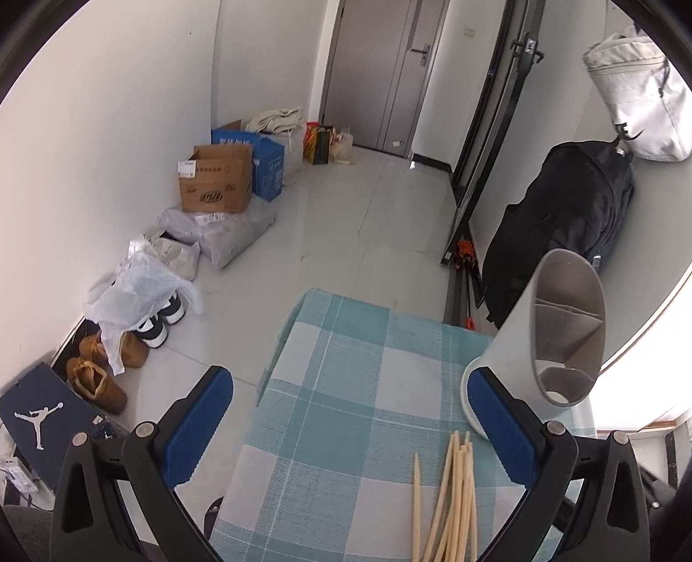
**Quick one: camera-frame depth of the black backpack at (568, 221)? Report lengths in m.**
0.352

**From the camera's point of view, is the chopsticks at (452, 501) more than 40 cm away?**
Nope.

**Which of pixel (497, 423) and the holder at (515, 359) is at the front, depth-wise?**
pixel (497, 423)

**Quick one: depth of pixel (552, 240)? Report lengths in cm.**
38.1

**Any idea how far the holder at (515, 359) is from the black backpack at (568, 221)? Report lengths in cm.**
34.4

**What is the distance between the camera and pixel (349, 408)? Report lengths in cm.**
23.9

